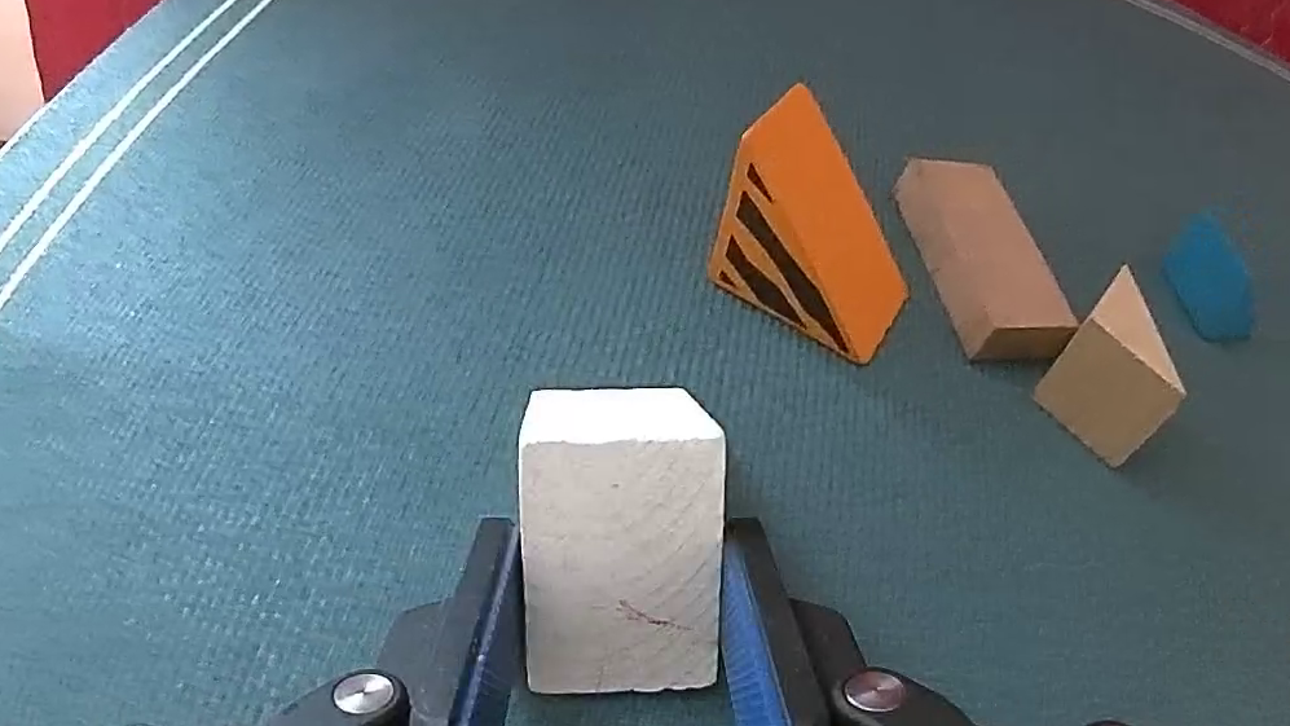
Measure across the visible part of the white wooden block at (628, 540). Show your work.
Physical span ≈ 2.9 cm
Edges: (522, 540), (721, 540)
Span in the image = 721 - 522 = 199 px
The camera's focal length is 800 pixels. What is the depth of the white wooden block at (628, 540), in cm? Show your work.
Depth = focal length · physical span / span in the image = 800 · 2.9 / 199 = 11.7 cm
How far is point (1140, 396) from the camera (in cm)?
14.6
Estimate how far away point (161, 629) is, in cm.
11.2
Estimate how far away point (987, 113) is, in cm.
25.5
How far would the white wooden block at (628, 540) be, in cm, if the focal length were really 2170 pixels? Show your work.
Depth = focal length · physical span / span in the image = 2170 · 2.9 / 199 = 31.6 cm
